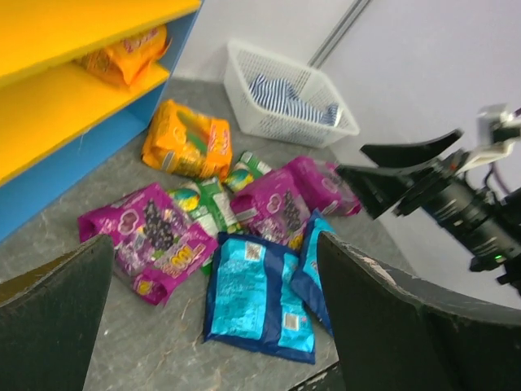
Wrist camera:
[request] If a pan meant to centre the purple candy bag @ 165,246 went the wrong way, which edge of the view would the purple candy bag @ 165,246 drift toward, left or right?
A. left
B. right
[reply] A
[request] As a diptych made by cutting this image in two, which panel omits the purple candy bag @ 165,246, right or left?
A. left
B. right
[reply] B
